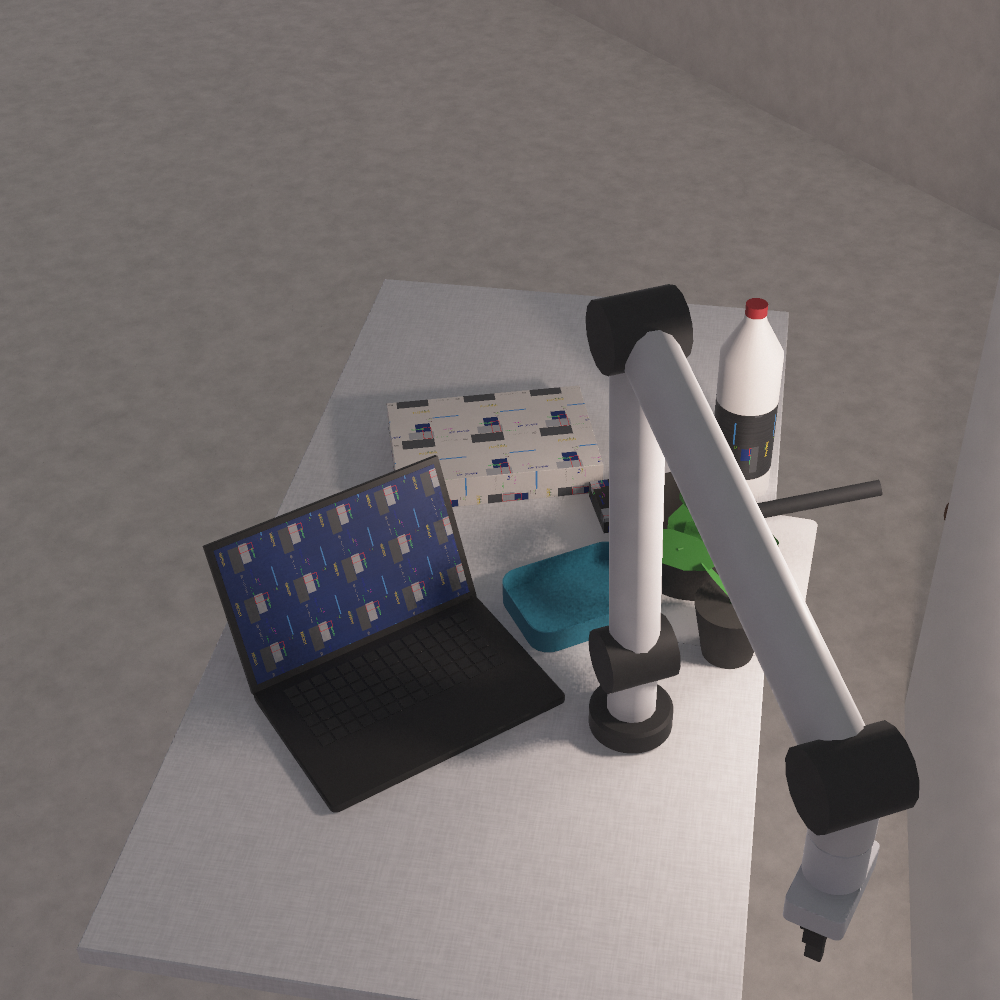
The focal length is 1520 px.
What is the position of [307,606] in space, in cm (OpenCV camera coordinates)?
(-24.6, 13.6, 194.0)

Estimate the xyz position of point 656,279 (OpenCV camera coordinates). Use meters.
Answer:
(0.463, -0.653, 4.490)

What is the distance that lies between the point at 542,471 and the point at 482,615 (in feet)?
0.901

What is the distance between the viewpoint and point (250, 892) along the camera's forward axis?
1704mm

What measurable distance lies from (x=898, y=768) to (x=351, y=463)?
1.201m

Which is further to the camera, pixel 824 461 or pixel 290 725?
pixel 824 461

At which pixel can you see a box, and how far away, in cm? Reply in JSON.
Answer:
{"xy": [501, 443], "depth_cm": 225.0}

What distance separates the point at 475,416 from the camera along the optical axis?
2303 millimetres

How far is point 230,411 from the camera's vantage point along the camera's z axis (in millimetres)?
4018

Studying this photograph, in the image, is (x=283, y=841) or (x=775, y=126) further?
(x=775, y=126)

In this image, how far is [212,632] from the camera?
337.4 centimetres

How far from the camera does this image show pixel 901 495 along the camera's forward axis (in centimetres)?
369.7

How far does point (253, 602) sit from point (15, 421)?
7.654ft

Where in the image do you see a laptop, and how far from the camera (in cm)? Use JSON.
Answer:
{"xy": [372, 635], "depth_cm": 199.1}

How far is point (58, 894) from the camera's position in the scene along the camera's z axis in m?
2.841

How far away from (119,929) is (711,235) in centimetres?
344.8

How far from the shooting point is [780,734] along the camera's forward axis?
122.55 inches

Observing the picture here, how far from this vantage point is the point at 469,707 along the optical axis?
1898 millimetres

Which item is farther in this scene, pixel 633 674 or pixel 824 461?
pixel 824 461
